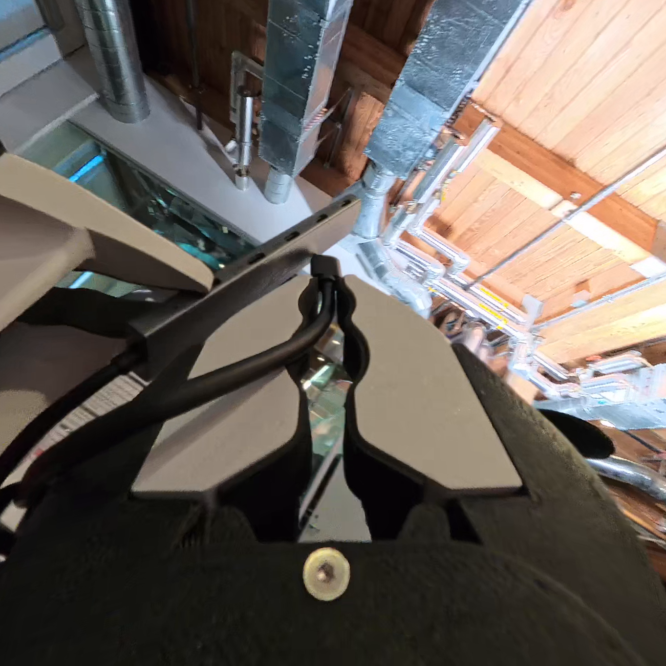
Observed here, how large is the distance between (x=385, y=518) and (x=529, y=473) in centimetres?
2.7

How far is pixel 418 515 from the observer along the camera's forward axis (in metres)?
0.063

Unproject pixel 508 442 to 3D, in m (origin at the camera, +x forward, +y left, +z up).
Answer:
(0.074, -0.032, -0.019)

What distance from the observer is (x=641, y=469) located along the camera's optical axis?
12.175 feet

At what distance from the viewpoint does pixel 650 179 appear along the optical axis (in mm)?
2226

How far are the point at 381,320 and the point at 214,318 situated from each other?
2.08 inches

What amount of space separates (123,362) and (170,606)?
0.072m

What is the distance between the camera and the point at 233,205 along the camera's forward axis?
10.195ft

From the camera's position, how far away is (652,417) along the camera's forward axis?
8.768ft

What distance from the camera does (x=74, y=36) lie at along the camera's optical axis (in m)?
2.946

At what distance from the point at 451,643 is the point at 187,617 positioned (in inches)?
1.20

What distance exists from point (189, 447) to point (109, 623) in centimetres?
2.7

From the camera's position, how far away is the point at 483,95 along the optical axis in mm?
2290

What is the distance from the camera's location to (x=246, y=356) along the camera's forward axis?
93mm

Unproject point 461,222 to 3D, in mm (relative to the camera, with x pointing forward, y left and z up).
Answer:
(3230, -1077, 949)

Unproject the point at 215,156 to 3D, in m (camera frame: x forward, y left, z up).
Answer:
(3.196, 0.998, 1.505)

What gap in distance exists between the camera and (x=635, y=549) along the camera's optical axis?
59mm

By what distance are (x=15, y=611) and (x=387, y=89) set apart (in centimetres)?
269.4
